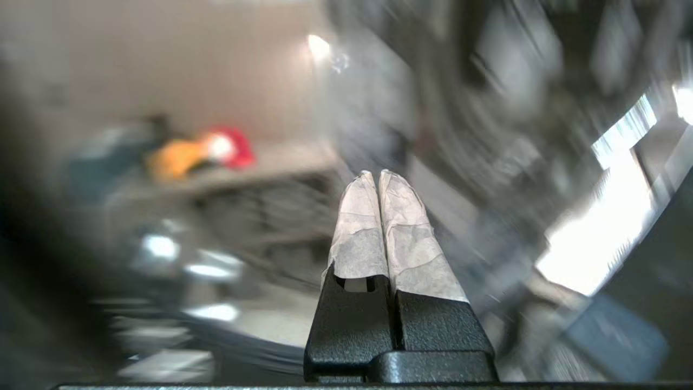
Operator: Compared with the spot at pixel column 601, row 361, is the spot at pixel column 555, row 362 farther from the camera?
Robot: Yes.
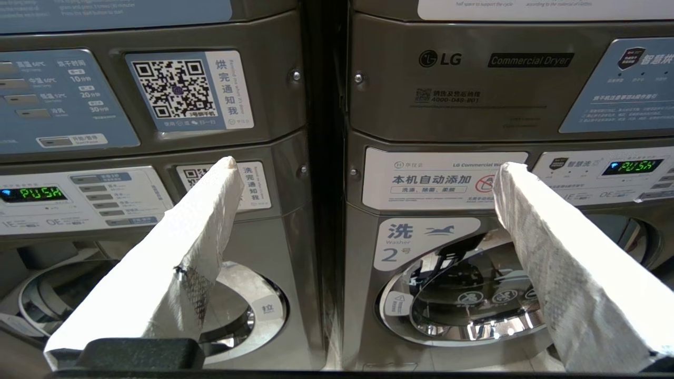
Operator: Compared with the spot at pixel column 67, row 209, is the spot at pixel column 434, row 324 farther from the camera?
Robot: Yes.
